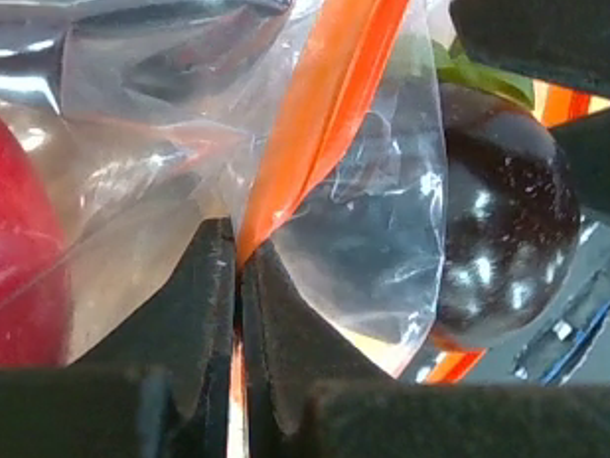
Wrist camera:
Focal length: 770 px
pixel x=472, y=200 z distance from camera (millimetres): 156
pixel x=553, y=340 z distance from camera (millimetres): 325
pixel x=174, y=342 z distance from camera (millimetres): 89
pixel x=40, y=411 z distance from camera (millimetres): 33
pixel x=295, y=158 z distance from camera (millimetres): 127
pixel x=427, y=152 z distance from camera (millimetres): 153
